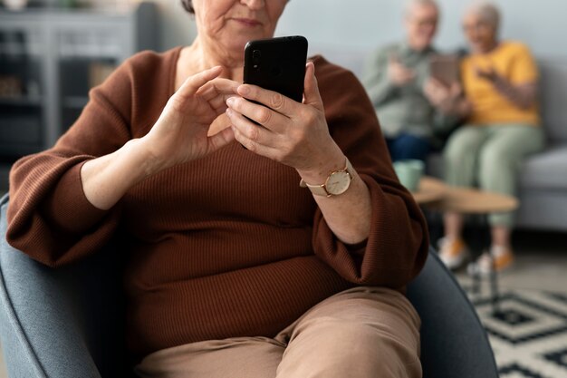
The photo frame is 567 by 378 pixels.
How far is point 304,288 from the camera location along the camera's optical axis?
3.85 feet

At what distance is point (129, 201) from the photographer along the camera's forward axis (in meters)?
1.22

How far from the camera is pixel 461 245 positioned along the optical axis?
3.44m

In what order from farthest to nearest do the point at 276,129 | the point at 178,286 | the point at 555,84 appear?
1. the point at 555,84
2. the point at 178,286
3. the point at 276,129

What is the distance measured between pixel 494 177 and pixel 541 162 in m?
0.23

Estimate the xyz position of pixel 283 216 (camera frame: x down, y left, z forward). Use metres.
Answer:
(0.04, 0.00, 1.21)

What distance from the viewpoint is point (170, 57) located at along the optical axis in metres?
1.34

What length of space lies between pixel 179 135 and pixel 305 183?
0.61 feet

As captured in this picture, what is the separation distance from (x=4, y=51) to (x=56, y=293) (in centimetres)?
391

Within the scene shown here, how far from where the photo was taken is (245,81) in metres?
1.01

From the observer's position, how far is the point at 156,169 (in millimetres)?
1100

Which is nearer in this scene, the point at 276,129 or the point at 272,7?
the point at 276,129

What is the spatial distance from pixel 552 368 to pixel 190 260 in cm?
150

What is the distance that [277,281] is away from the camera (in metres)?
1.17

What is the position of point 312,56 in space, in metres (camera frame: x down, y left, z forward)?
(-0.22, -0.05, 1.35)

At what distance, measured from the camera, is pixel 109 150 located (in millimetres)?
1246

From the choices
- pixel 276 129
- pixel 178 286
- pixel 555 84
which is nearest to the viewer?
pixel 276 129

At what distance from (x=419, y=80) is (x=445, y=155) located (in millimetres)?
403

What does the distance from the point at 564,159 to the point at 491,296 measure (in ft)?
2.80

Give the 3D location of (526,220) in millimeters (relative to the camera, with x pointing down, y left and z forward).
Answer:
(139, -1068, 3516)

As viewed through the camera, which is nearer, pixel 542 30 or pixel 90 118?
pixel 90 118

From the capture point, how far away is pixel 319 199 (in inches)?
44.2
